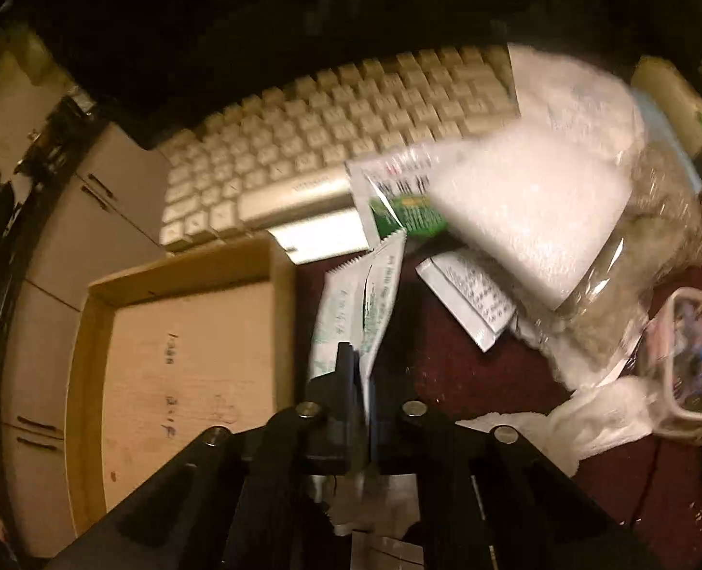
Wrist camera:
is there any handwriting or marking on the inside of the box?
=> yes, there are some dark marks on the bottom of it.
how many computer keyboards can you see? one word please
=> one
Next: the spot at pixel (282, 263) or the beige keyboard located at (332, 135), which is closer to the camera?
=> spot at pixel (282, 263)
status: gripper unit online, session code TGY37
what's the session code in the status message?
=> it's TGY37
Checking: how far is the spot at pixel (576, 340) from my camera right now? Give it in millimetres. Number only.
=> 101
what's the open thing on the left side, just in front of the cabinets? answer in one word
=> box
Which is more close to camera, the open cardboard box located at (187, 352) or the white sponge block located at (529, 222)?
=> white sponge block
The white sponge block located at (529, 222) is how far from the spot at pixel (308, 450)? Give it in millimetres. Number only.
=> 102
